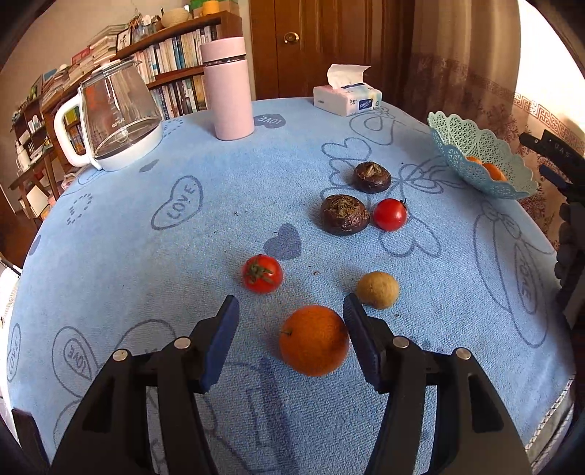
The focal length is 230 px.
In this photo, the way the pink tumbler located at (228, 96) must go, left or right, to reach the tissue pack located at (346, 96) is right.
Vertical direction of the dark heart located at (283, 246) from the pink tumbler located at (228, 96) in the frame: down
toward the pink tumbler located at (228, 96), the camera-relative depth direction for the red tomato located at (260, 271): farther
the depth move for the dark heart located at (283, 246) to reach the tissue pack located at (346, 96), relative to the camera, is farther
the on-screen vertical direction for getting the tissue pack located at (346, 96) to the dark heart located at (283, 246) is down
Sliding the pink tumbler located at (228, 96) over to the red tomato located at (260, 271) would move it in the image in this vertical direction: down.
